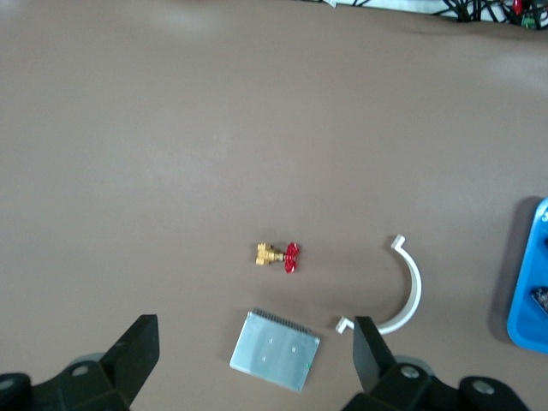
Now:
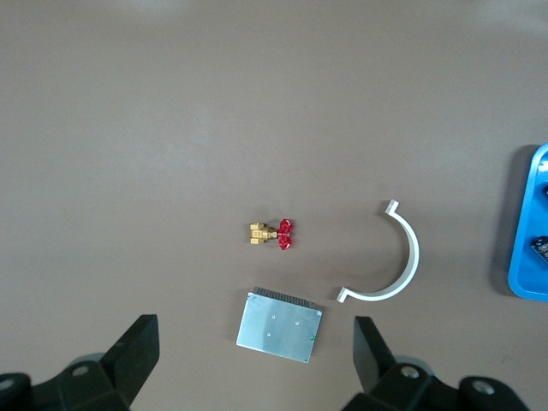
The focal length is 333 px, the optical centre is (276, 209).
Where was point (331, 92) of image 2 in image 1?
[350, 126]
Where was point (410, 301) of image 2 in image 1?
[408, 339]
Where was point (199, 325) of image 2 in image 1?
[193, 341]
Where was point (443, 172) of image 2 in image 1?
[451, 213]
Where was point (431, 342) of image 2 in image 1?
hidden
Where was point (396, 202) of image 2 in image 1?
[402, 238]
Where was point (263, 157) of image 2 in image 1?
[277, 179]
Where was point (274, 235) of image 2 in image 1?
[280, 257]
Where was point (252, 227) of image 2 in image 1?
[258, 247]
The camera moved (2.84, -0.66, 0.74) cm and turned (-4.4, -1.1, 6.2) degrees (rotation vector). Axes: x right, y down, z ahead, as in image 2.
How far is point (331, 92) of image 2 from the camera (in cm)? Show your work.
Match in image 1: (350, 126)
Lens distortion: small
Corrected for the turn = (350, 126) rotated by (4.4, 1.1, -6.2) degrees = (347, 90)
Shift in x = 347 - 331 = 16 px
Pixels from centre = 347 - 276 = 71 px
Depth = (focal length · move right - pixels from centre · move ahead) / shift = (333 · 2.84 - 71 · 0.74) / 16 = (945.72 - 52.54) / 16 = 893.18 / 16 = 55.8 cm
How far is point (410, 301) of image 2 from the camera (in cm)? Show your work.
Match in image 1: (408, 339)
Lens distortion: small
Corrected for the turn = (408, 339) rotated by (4.4, 1.1, -6.2) degrees = (424, 296)
Shift in x = 424 - 410 = 14 px
Pixels from centre = 424 - 276 = 148 px
Depth = (focal length · move right - pixels from centre · move ahead) / shift = (333 · 2.84 - 148 · 0.74) / 14 = (945.72 - 109.52) / 14 = 836.2 / 14 = 59.7 cm
